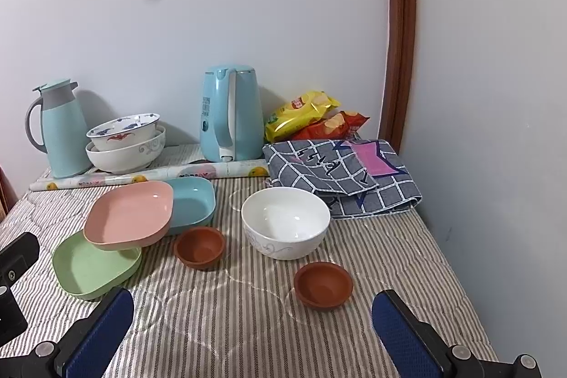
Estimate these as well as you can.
Q: If the blue plate at <193, 204> gets towed away from the middle of the image, which side goes last, right or left?
A: right
Q: Which side edge, right or left, could the green plate at <96, 265> reach with the shorter sideways trip?
A: left
